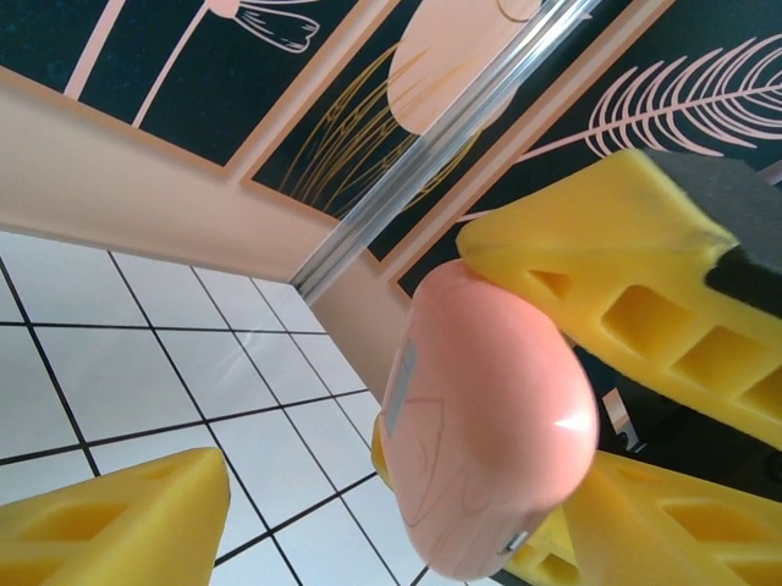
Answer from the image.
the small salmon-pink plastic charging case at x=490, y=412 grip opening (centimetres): 3.9
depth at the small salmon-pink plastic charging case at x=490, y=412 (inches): 2.7
